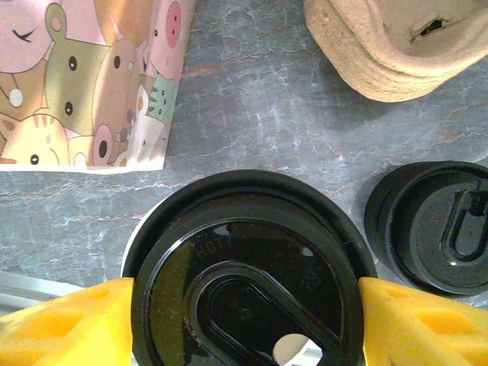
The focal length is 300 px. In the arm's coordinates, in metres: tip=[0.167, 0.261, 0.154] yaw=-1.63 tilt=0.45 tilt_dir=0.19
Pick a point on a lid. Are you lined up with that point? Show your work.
Lid: pixel (249, 266)
Where the gripper would land: (248, 292)
Error right in the image ≈ 0.001 m
Error up in the image ≈ 0.010 m
Image right, in the arm's axes = (cos(yaw), sin(yaw)) = (cos(-1.63), sin(-1.63)) = (-0.059, -0.998)
Image up, in the arm's axes = (-sin(yaw), cos(yaw)) = (0.998, -0.059)
Move = error right × image right + error up × image up = 0.001 × (-0.059, -0.998) + 0.010 × (0.998, -0.059) = (0.010, -0.002) m
Goal = tip + move = (0.167, 0.261) + (0.010, -0.002) = (0.177, 0.259) m
Length of the move = √(0.010² + (-0.002)²) = 0.010 m
Lined up (within 0.02 m)? 0.010 < 0.02, so yes
